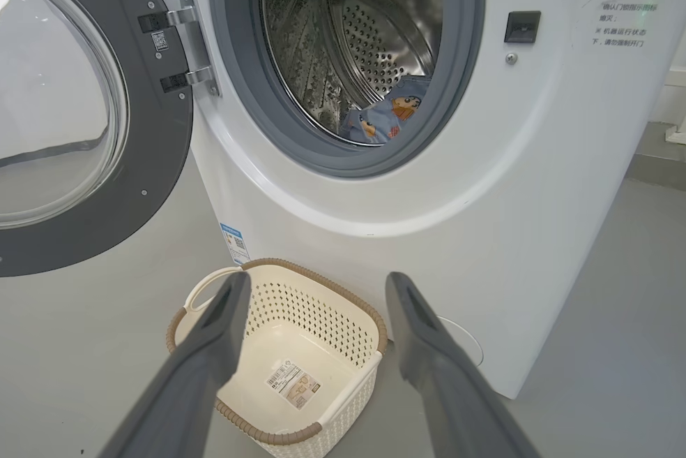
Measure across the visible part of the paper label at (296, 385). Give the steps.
Actual size ≈ 6.9 cm
Endpoints: (276, 369), (311, 398)
Size in the image = √((311 − 276)² + (398 − 369)²) = 45 px
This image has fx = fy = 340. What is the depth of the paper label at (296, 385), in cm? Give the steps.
Depth = focal length × actual size ÷ size in the image = 340 × 6.9 ÷ 45 = 52.1 cm
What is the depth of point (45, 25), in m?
0.332
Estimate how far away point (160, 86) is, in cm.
43.0
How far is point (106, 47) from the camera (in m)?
0.377
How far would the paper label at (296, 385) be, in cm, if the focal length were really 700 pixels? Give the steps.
Depth = focal length × actual size ÷ size in the image = 700 × 6.9 ÷ 45 = 107.3 cm
